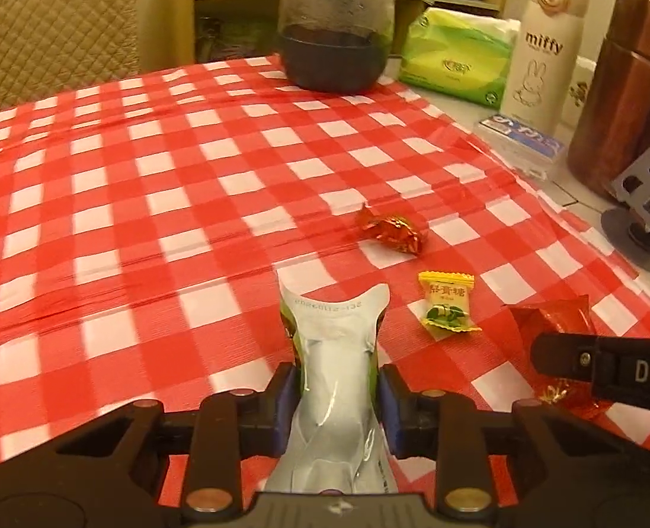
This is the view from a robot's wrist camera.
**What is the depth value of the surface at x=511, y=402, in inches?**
The surface at x=511, y=402 sits about 7.6 inches away.

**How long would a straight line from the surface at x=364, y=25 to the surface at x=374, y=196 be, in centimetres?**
About 22.2 centimetres, straight-line.

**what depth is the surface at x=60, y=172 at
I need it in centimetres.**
31.1 centimetres or so.

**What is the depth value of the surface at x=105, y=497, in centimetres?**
5.6 centimetres.

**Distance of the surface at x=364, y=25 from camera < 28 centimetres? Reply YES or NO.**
NO

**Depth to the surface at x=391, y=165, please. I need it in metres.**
Approximately 0.346 metres.

